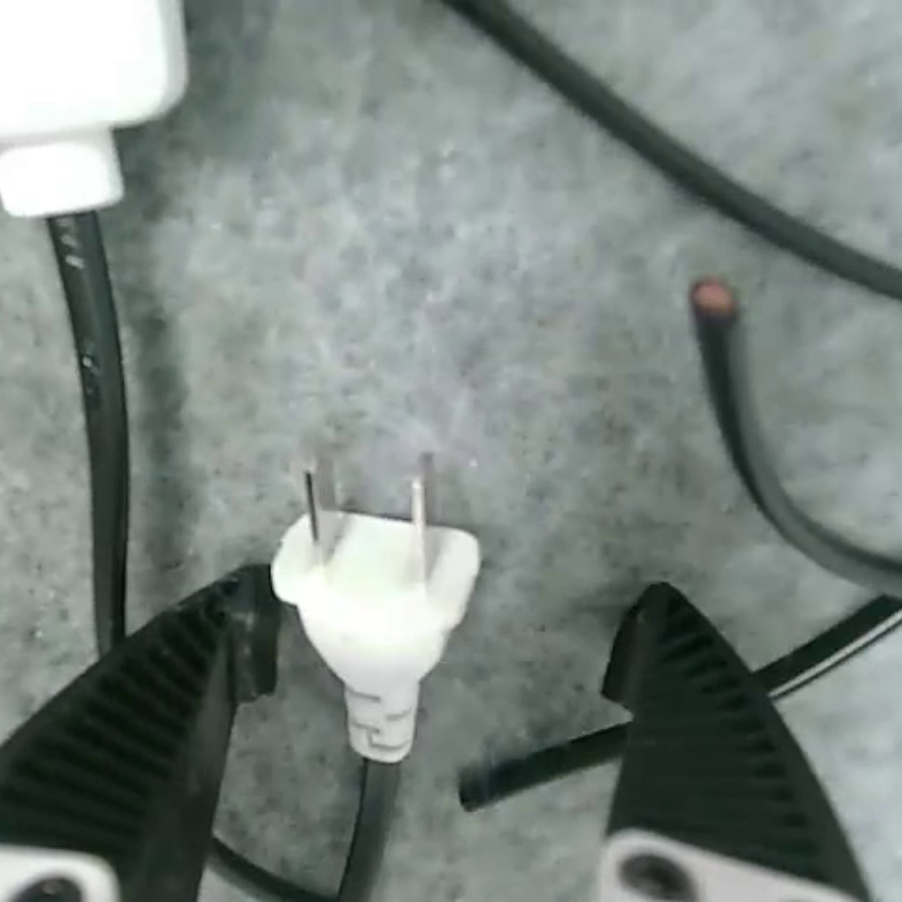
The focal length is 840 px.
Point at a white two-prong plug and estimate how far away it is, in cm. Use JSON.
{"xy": [378, 587], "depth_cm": 10.5}
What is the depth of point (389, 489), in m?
0.111
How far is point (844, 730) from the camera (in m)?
0.134
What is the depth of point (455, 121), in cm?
9.2
